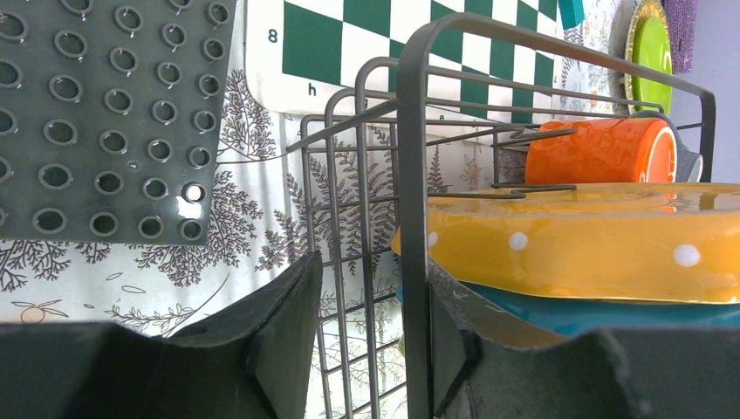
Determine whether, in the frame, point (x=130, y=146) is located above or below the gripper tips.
above
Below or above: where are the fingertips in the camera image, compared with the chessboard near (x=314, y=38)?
below
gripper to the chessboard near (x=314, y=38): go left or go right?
left
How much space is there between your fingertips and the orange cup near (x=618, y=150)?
about 22.9 centimetres
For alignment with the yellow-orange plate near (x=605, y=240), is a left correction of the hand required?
nope
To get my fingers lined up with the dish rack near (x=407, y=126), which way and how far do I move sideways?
right: 1.3 centimetres
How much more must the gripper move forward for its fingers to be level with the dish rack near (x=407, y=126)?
about 1.0 centimetres
